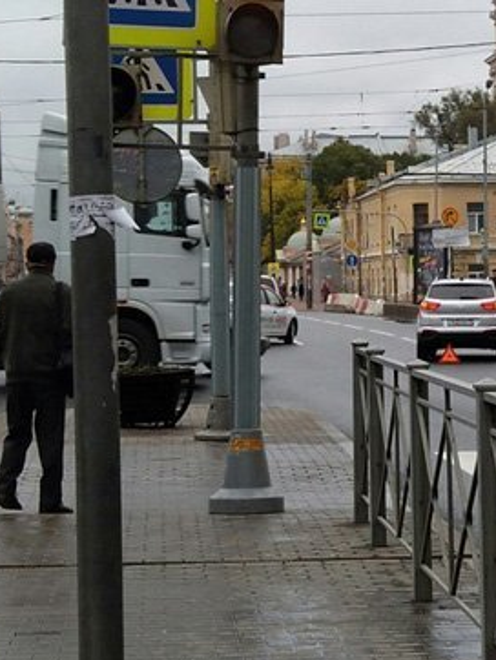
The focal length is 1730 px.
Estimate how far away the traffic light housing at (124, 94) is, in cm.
796.5
